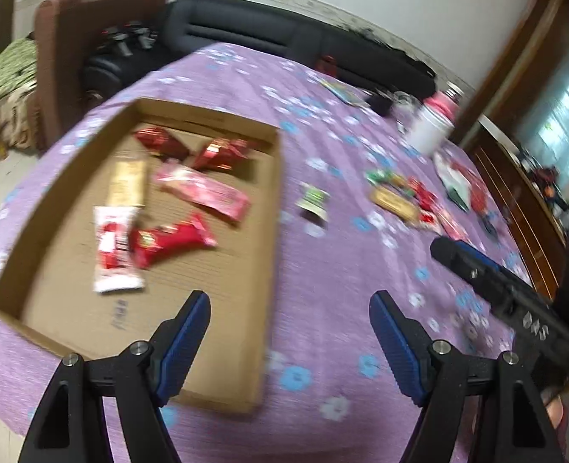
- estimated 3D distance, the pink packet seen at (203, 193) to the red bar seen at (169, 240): 6.2 cm
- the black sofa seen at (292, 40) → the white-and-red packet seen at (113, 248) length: 150.6 cm
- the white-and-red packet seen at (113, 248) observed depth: 16.8 cm
